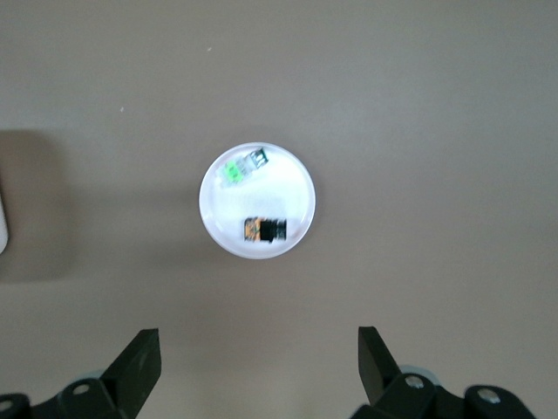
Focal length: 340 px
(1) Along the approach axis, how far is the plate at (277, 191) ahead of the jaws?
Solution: 0.394 metres
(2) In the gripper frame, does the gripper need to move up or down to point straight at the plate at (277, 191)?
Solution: Up
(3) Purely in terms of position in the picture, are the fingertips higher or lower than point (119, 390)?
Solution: Higher
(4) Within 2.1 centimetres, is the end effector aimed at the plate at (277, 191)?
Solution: No
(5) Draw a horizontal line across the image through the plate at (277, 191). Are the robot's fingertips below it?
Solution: Yes
